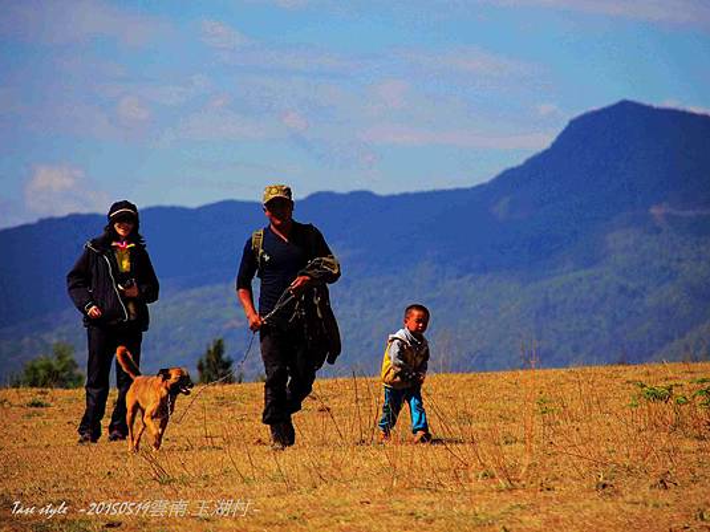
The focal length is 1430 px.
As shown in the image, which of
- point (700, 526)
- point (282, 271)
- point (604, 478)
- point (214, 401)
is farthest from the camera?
point (214, 401)

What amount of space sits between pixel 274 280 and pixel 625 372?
9181 millimetres

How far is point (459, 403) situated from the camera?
1829 cm

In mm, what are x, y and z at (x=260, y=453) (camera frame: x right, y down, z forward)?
(-881, 1749, 13390)

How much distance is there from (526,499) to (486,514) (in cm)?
59

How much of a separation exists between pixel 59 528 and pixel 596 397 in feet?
31.5

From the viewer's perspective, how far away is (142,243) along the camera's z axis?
1532 cm

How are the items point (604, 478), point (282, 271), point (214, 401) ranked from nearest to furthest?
point (604, 478), point (282, 271), point (214, 401)

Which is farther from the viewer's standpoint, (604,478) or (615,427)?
(615,427)

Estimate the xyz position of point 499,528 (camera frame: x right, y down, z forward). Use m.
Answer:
(0.92, 1.67, 9.08)

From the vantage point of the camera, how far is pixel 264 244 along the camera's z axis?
13452mm

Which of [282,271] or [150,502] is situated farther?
[282,271]

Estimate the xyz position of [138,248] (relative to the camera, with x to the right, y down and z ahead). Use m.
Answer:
(-2.30, -0.18, 15.25)

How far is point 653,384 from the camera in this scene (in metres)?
19.4

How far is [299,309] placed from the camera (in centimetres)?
1337

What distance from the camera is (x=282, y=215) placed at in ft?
43.9

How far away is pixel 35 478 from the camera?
12311 millimetres

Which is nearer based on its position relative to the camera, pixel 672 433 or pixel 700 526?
pixel 700 526

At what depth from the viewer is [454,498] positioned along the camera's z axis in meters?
10.2

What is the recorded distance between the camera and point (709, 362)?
73.7ft

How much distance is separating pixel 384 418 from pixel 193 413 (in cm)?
516

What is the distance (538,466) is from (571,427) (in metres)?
3.16

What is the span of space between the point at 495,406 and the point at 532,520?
27.9ft
